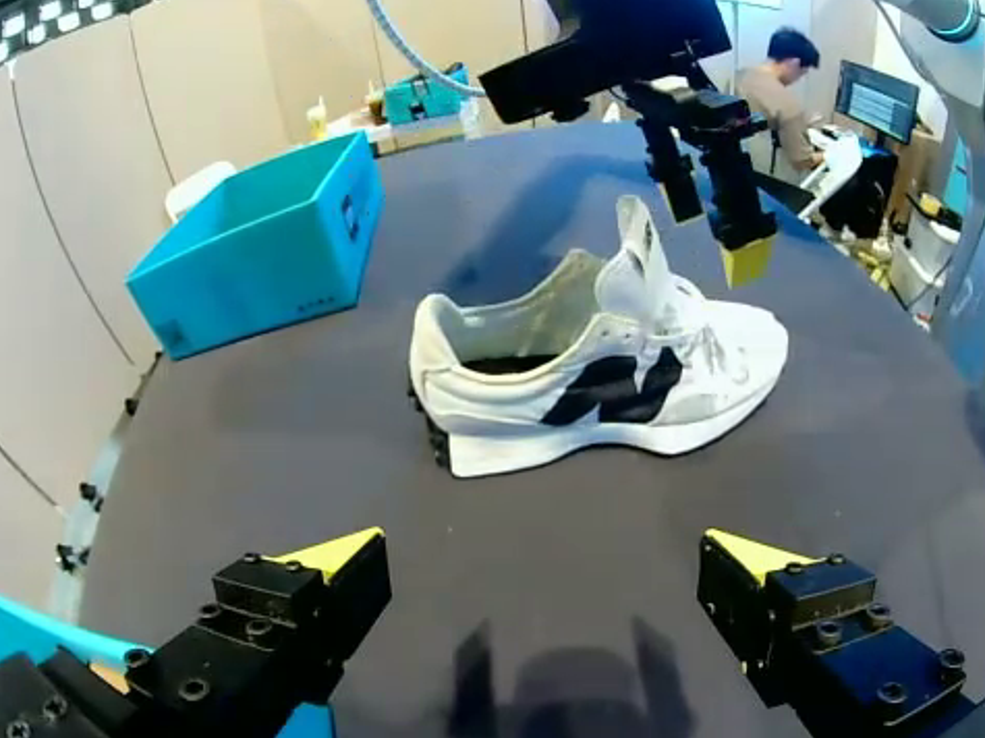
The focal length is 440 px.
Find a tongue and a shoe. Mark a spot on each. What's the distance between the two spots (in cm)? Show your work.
Tongue: at (631, 282), depth ≈ 24.1 cm
Shoe: at (614, 355), depth ≈ 26.2 cm
Difference in the image plane ≈ 4.1 cm
Depth difference = 26.2 − 24.1 = 2.1 cm
Straight-line distance = √(difference in the image plane² + depth difference²) = √(4.1² + 2.1²) = 4.6 cm
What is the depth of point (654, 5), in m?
0.13
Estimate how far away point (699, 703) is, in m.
0.18
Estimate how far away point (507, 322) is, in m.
0.31
